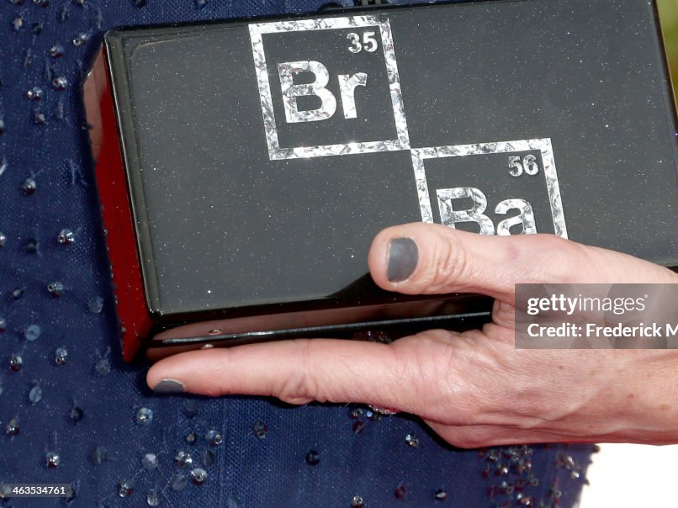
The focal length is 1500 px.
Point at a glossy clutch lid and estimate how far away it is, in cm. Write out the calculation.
Pixel: (380, 147)
Opposite edges: (100, 182), (673, 104)
Span in pixels = √((673 − 100)² + (182 − 104)²) = 578 px
True span ≈ 19.2 cm
Depth = focal length × true span ÷ span in pixels = 1500 × 19.2 ÷ 578 = 49.8 cm
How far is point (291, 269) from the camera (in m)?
0.485
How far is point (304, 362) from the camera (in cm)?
50.0
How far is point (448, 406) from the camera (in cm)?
51.2
